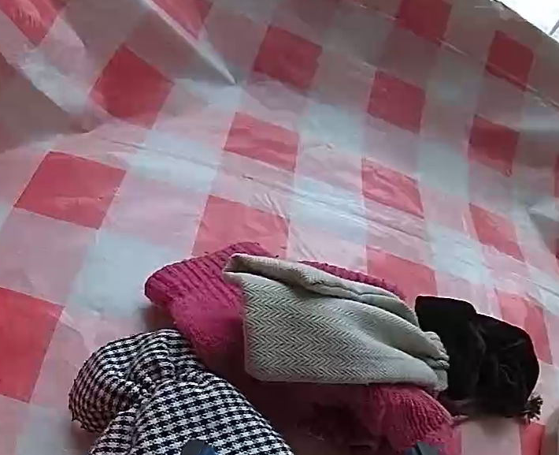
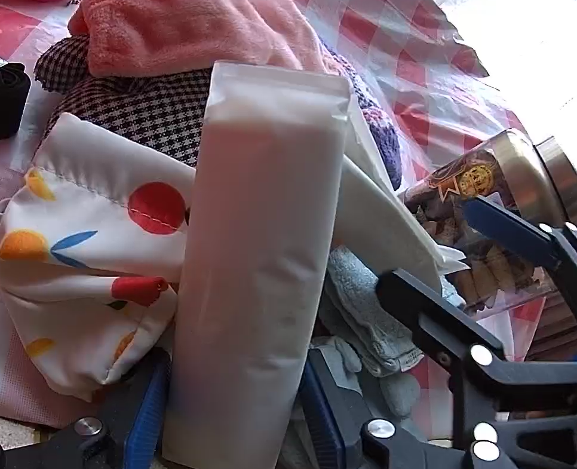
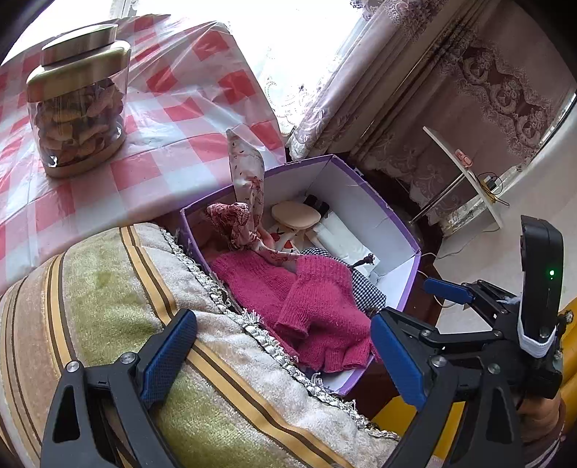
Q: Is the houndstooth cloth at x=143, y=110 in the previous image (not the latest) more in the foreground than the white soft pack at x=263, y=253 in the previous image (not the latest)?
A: no
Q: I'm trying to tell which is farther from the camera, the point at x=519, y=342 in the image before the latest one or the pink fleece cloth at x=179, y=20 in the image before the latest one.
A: Of the point at x=519, y=342 in the image before the latest one and the pink fleece cloth at x=179, y=20 in the image before the latest one, the one sitting further away is the point at x=519, y=342 in the image before the latest one.
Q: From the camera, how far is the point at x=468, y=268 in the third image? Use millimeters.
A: From where the picture was taken, the point at x=468, y=268 in the third image is about 1087 mm away.
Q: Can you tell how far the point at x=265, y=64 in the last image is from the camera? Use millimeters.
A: The distance from the camera to the point at x=265, y=64 in the last image is 797 mm.
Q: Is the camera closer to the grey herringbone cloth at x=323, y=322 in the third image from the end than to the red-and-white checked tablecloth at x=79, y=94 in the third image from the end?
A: yes
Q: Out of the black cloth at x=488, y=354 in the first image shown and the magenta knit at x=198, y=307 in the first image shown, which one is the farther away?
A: Checking the black cloth at x=488, y=354 in the first image shown against the magenta knit at x=198, y=307 in the first image shown, the farther from the camera turns out to be the black cloth.
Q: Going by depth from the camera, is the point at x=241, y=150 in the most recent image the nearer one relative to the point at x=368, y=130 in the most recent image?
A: yes
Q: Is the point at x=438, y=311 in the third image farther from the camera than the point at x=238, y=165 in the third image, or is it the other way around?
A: Comparing the point at x=238, y=165 in the third image and the point at x=438, y=311 in the third image, the more distant object is the point at x=438, y=311 in the third image.
